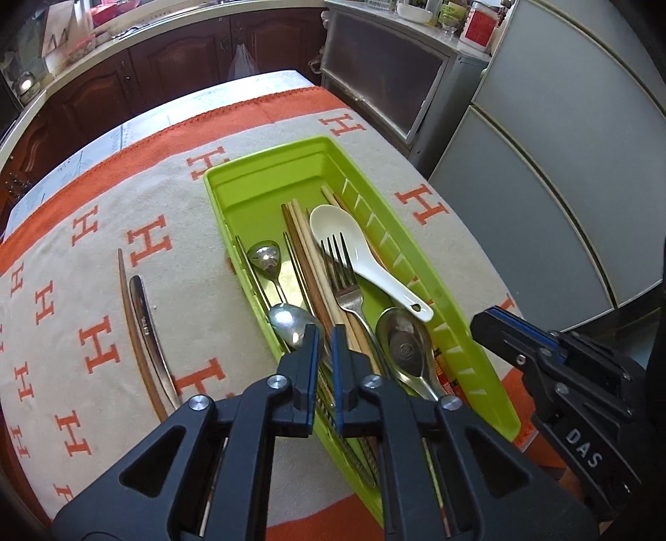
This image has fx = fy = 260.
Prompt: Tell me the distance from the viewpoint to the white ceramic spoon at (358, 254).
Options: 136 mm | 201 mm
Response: 201 mm

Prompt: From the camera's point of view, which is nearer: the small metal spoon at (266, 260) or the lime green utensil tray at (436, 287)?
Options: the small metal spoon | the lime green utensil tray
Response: the lime green utensil tray

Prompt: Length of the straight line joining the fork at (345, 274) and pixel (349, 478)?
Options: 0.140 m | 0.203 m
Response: 0.140 m

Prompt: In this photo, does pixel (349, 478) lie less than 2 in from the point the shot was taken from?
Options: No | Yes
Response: No

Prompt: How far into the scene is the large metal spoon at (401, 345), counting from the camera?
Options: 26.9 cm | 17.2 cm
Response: 17.2 cm

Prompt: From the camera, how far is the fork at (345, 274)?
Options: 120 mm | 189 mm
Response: 189 mm

